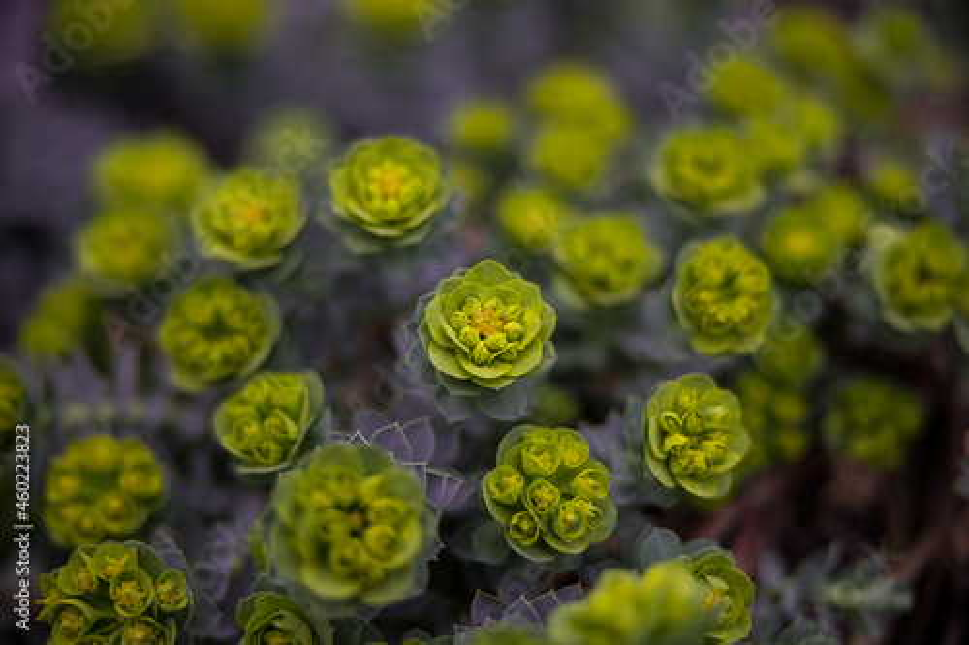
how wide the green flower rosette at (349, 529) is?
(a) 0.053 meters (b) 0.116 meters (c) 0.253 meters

a

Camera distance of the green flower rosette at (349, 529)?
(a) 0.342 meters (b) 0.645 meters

a

